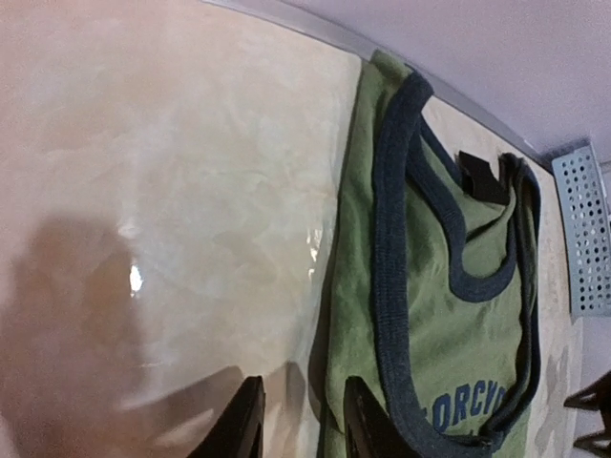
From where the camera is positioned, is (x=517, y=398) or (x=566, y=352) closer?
(x=517, y=398)

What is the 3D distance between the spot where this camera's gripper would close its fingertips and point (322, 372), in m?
0.03

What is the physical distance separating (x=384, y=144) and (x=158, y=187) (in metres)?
0.10

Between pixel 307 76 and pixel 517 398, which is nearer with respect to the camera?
pixel 307 76

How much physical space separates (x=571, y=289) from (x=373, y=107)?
497 mm

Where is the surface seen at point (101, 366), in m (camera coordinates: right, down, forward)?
(-0.060, 0.042, 0.077)

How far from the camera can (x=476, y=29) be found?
18.1cm

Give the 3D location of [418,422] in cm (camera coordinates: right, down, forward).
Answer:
(5.3, 9.2, 12.5)

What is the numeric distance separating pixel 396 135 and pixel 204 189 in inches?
3.69

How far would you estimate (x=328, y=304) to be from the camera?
128mm

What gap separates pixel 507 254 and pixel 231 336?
0.24 m

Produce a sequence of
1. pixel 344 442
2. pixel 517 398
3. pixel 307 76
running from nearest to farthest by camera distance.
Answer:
pixel 344 442, pixel 307 76, pixel 517 398

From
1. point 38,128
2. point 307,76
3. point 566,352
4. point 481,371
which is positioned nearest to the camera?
point 38,128

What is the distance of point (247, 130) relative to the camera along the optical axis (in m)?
0.12

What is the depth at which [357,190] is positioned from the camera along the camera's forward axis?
13.8cm

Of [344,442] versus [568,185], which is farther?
[568,185]

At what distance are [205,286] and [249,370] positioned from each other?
0.109 ft

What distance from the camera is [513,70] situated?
225 millimetres

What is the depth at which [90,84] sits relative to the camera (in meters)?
0.09

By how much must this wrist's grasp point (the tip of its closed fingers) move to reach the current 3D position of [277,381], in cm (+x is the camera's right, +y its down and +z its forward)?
(-1.0, 0.4, 1.6)

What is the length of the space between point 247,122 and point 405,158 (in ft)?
0.25

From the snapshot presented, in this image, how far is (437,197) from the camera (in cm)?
15.8

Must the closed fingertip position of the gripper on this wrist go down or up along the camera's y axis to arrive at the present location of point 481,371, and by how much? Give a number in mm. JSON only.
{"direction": "down", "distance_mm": 52}

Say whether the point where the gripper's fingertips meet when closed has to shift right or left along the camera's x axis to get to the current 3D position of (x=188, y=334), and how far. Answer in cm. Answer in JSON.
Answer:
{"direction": "left", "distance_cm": 3.7}

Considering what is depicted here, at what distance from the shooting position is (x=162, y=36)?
105 millimetres

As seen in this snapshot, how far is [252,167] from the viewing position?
119 millimetres

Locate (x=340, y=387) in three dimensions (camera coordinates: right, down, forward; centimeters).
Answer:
(1.4, 6.1, 11.1)
